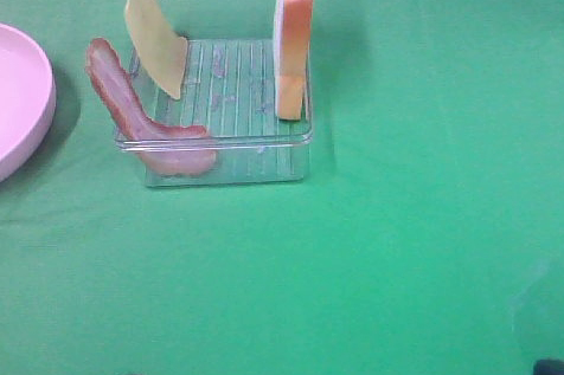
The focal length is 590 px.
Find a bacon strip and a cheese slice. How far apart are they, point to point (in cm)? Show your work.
Bacon strip: at (111, 82), depth ~ 39.1 cm
Cheese slice: at (293, 11), depth ~ 38.7 cm
Gap in the image plane ~ 12.7 cm
Depth gap = 39.1 - 38.7 = 0.4 cm
Distance = sqrt(gap in the image plane**2 + depth gap**2) = sqrt(12.7**2 + 0.4**2) = 12.7 cm
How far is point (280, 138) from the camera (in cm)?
41.0
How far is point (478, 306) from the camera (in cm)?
38.1
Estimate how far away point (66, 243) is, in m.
0.408
